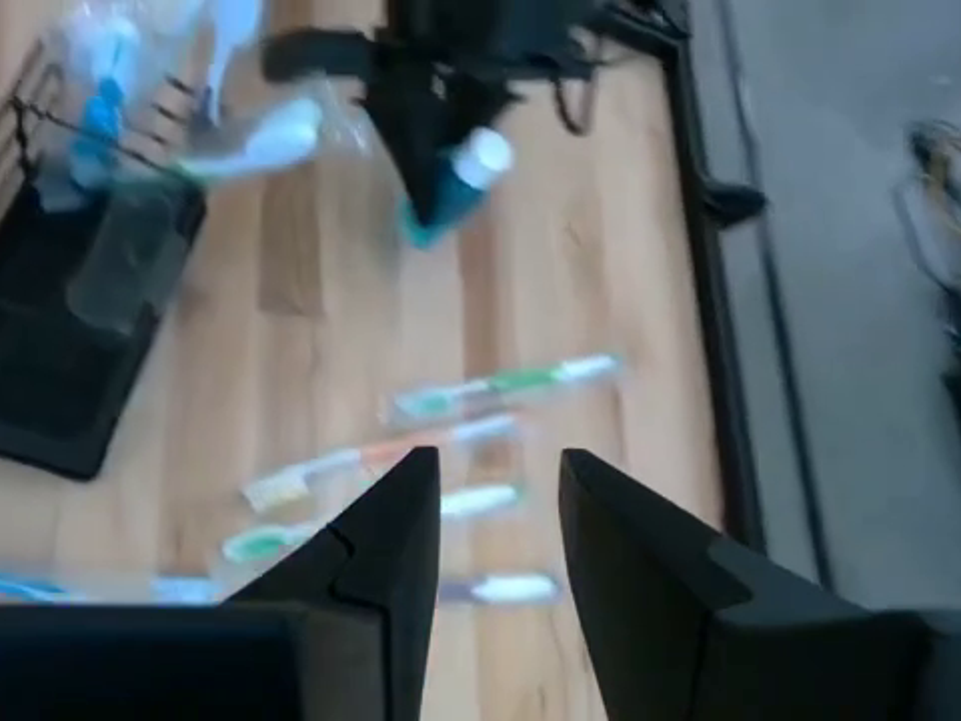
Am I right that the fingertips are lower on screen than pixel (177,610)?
No.
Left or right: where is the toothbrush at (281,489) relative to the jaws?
It's left for the toothbrush at (281,489).
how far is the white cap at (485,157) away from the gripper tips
Close to 24.9 cm.
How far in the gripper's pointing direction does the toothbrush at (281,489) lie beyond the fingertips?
The toothbrush at (281,489) is 19.8 cm ahead.
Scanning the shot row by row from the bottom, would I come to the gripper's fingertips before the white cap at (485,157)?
Yes.
